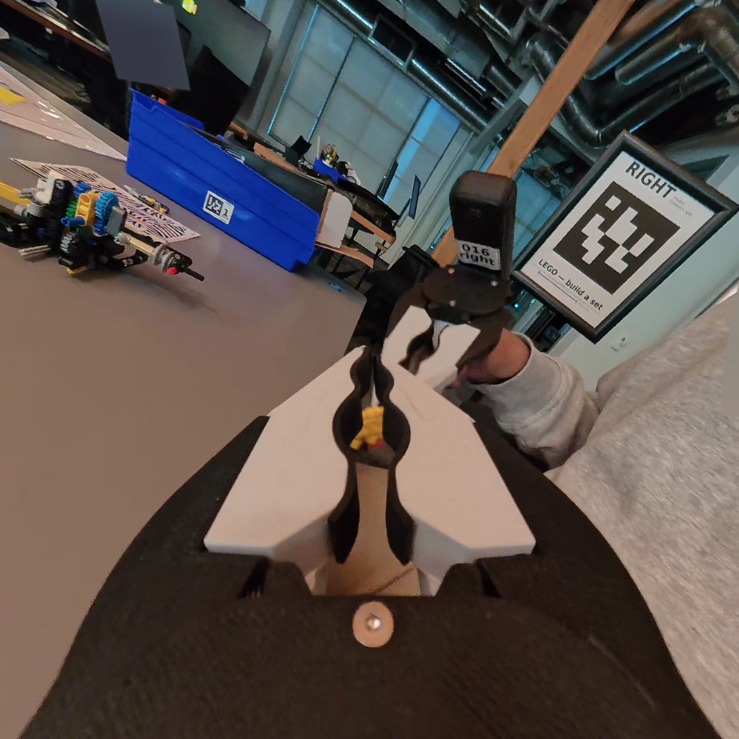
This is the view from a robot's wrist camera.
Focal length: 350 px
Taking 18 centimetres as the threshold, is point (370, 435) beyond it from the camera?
Yes.
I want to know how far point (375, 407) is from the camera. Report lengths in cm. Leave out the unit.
23.4
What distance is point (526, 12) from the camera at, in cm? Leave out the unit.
322.3
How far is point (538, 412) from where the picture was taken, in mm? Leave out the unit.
361
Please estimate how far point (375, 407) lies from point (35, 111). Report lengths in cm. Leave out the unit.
68.2
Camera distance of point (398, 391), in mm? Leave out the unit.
108
